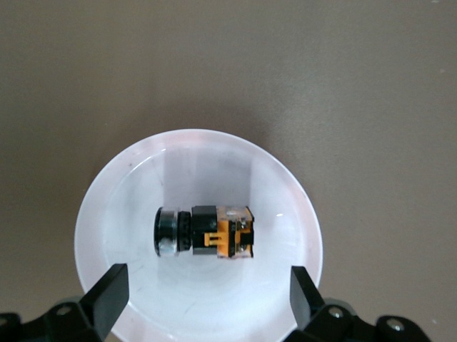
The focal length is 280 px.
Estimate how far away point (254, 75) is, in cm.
20.8
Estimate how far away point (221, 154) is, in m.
0.208
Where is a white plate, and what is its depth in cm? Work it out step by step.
Location: (198, 298)
Opposite edges: (75, 235), (320, 235)
Size in the image = 320 - 75 = 245 px
Physical size ≈ 18.5 cm
Distance from the camera = focal length · physical size / size in the image = 280 · 18.5 / 245 = 21.1 cm
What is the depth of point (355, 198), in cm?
21.3
